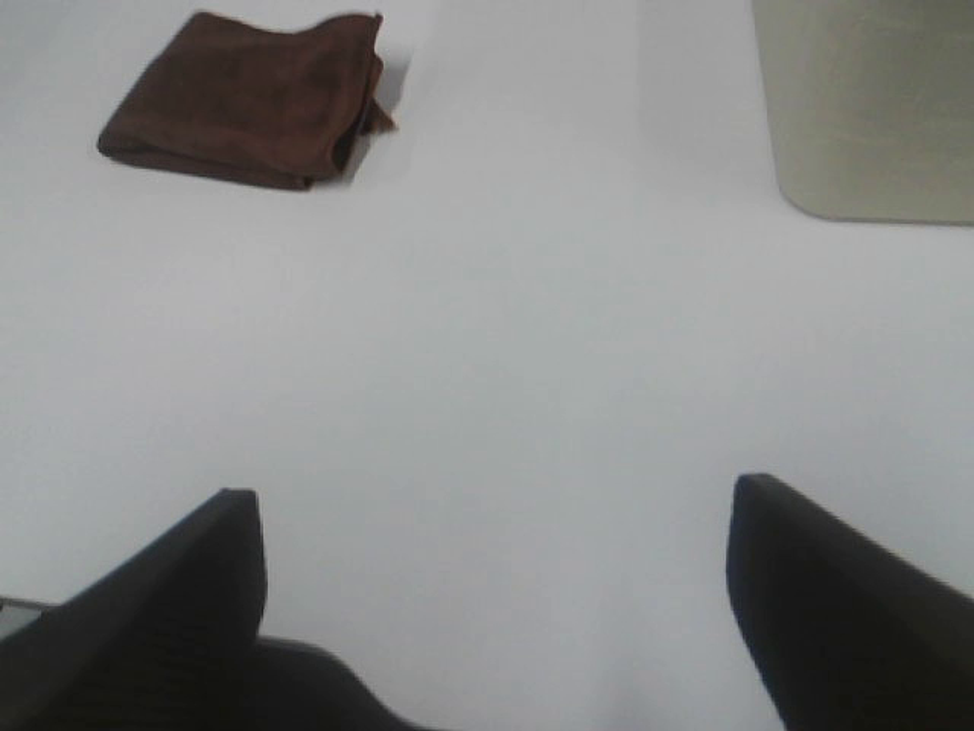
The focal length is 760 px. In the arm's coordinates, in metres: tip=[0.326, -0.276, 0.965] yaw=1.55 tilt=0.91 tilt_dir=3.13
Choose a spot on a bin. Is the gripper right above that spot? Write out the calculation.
Bin: pixel (868, 107)
Spot straight below the gripper: (480, 703)
Gap right in the picture ≈ 0.189 m
Gap up in the picture ≈ 0.253 m
Picture right, in the arm's axes = (cos(yaw), sin(yaw)) = (cos(1.55), sin(1.55)) = (0.021, 1.000)
Picture up, in the arm's axes = (-sin(yaw), cos(yaw)) = (-1.000, 0.021)
Move = gap right · picture right + gap up · picture up = 0.189 · (0.021, 1.000) + 0.253 · (-1.000, 0.021) = (-0.249, 0.194) m
New position = tip + move = (0.326, -0.276) + (-0.249, 0.194) = (0.077, -0.082) m
Distance to move = √((-0.249)² + 0.194²) = 0.316 m
Lined up (within 0.02 m)? 0.316 ≥ 0.02, so no
